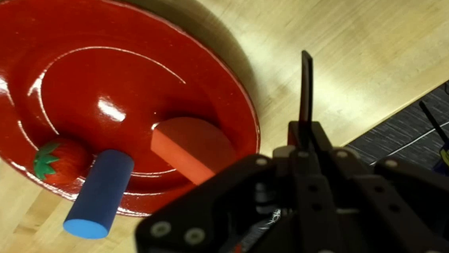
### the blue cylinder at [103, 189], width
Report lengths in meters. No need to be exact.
0.04 m.

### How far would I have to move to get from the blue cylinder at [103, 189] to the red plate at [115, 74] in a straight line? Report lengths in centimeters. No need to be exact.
11 cm.

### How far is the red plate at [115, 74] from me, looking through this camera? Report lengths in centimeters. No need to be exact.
25 cm.

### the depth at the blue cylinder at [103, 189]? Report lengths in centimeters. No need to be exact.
27 cm.

